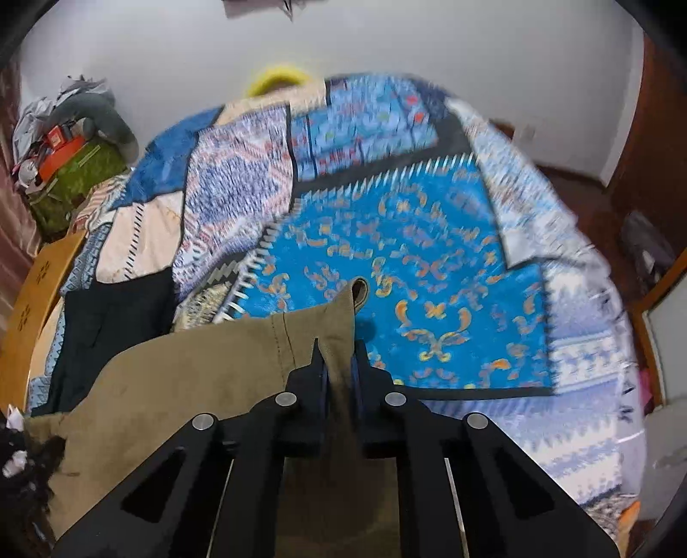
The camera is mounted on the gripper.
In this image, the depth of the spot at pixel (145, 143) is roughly 104.0 centimeters.
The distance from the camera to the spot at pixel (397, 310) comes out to 16.4 centimeters.
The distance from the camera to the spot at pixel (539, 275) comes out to 19.0 centimeters.
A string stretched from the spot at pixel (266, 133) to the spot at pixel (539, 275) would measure 41.6 centimeters.
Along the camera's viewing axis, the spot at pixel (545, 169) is 116.8 centimeters out.
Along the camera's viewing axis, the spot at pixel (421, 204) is 26.7 centimeters out.
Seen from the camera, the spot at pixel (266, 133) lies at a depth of 36.6 centimeters.
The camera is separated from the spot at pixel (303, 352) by 12.4 centimeters.
